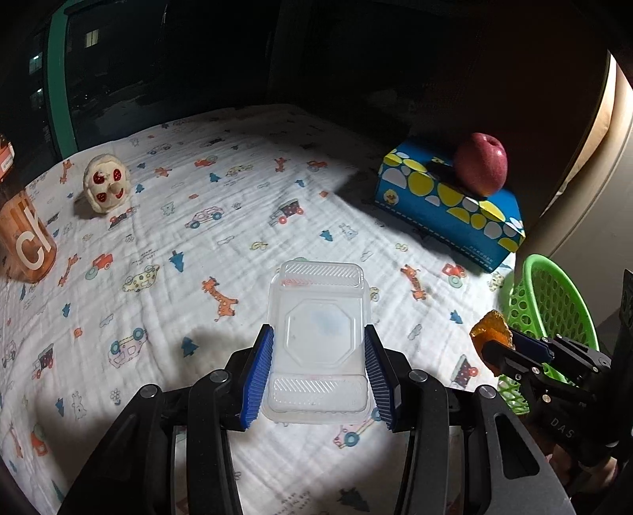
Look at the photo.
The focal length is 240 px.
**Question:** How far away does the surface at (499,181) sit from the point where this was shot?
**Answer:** 23.0 cm

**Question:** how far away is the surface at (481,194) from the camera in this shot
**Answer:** 25.6 cm

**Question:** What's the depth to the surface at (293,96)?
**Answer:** 63.7 cm

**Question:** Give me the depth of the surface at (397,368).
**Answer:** 8.3 cm

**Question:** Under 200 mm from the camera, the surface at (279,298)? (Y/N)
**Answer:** Y

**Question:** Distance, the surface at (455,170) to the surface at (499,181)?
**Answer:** 6.2 cm

